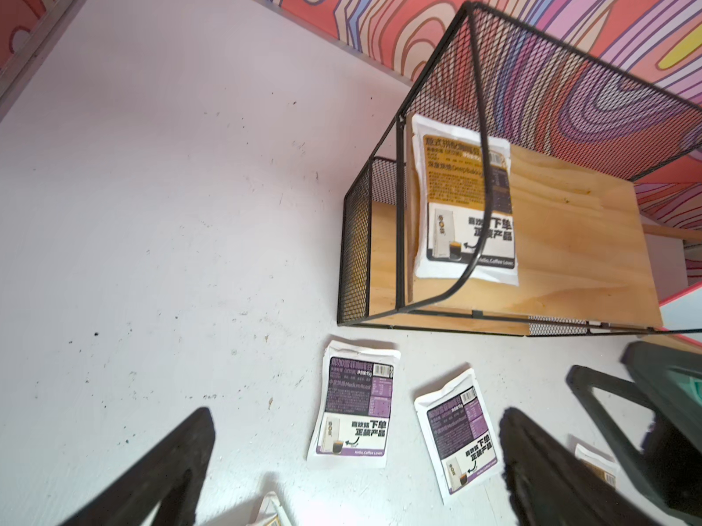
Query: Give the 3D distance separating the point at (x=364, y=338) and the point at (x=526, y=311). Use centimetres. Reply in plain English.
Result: distance from the point at (x=364, y=338) to the point at (x=526, y=311) is roughly 18.5 centimetres
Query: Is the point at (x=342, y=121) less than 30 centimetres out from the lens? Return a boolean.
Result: false
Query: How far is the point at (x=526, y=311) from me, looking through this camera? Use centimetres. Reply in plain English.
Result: The point at (x=526, y=311) is at a depth of 23.6 centimetres.
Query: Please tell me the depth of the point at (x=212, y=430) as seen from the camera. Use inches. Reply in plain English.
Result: The distance between the lens and the point at (x=212, y=430) is 3.8 inches.
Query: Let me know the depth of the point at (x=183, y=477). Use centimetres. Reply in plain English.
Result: The range from the camera to the point at (x=183, y=477) is 8.1 centimetres.
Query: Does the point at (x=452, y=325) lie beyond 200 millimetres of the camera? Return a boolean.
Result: true
